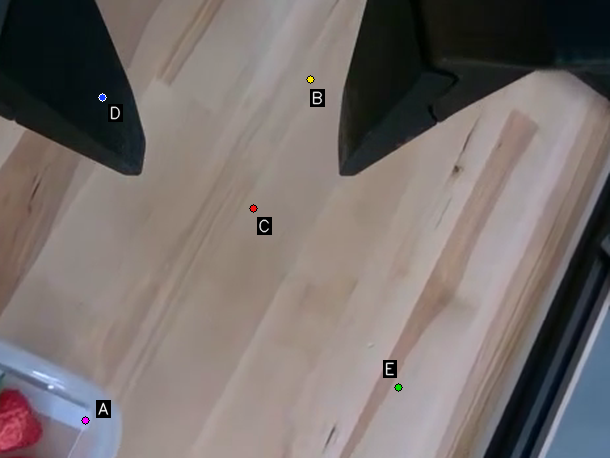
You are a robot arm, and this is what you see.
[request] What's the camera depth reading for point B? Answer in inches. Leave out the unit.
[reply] 11.1
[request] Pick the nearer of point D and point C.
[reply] point D
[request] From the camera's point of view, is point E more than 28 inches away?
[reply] no
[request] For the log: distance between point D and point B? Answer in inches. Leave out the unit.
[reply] 8.6
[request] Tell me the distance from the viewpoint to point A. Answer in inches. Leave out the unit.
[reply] 9.4
